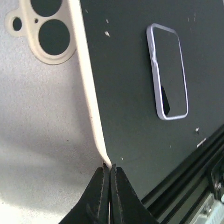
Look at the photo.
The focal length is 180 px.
The beige phone case near 23,117 sits 9.2 cm from the camera.
Between the surface at 27,139 and the surface at 223,85, the one more in the foreground is the surface at 27,139.
The camera is separated from the surface at 15,53 by 9.2 cm.
Of the surface at 43,107 and the surface at 98,27, nearest the camera position is the surface at 43,107.
The actual distance between the beige phone case near 23,117 and the surface at 223,85 is close to 51.5 cm.
Of the surface at 138,128 and the surface at 219,206, the camera is farther from the surface at 219,206.
